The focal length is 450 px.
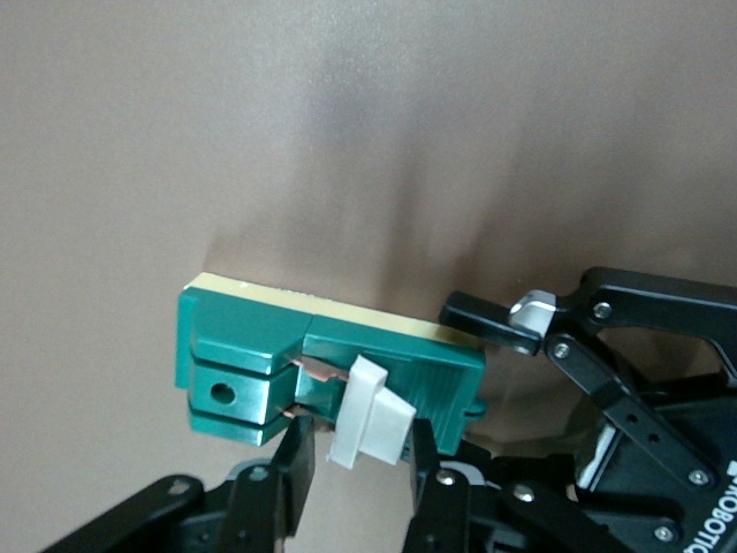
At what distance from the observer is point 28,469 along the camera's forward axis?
23.7 centimetres

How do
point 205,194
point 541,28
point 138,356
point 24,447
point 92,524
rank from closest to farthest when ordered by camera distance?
1. point 92,524
2. point 541,28
3. point 205,194
4. point 138,356
5. point 24,447

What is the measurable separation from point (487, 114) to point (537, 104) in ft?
0.06

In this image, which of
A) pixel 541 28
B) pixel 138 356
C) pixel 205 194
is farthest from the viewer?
pixel 138 356

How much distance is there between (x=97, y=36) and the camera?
0.16 meters

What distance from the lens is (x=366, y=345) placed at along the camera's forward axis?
0.16 metres

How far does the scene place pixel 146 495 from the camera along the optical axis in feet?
0.35

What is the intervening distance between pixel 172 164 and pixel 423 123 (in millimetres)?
99

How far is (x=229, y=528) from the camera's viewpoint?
9.1 centimetres

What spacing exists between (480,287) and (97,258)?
164 millimetres

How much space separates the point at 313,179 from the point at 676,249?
5.64 inches

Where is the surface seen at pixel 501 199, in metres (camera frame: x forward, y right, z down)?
(0.170, 0.050, -0.030)

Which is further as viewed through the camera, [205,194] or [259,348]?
[205,194]

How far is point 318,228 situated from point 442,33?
0.08 metres

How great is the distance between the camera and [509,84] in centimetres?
15.7

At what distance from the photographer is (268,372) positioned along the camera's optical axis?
15.3 cm

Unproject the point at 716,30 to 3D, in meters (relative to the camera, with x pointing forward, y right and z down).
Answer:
(0.146, 0.114, -0.082)

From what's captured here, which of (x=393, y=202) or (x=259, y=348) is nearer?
(x=259, y=348)

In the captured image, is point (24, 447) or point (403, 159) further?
point (24, 447)

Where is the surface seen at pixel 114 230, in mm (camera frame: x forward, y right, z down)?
(187, -109, -20)

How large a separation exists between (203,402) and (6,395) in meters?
0.14

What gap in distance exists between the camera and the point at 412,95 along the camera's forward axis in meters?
0.16

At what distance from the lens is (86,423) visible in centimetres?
22.3
